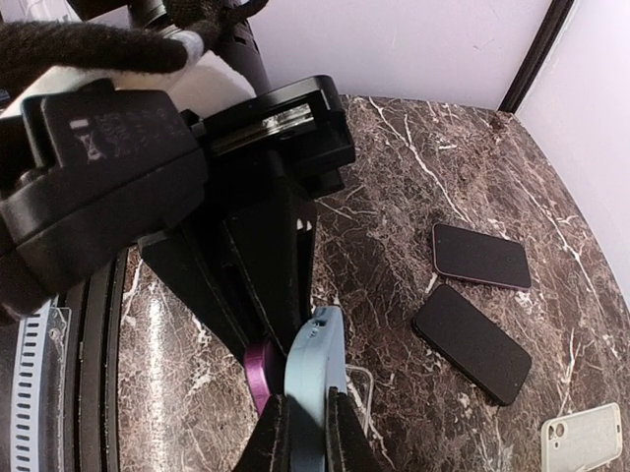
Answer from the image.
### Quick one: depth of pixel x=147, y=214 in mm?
45 mm.

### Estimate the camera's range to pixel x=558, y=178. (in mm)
507 mm.

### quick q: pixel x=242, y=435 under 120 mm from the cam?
No.

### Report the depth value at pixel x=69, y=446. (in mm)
214 mm.

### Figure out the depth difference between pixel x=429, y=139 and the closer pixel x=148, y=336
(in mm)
213 mm.

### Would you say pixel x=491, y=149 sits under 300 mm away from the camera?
No.

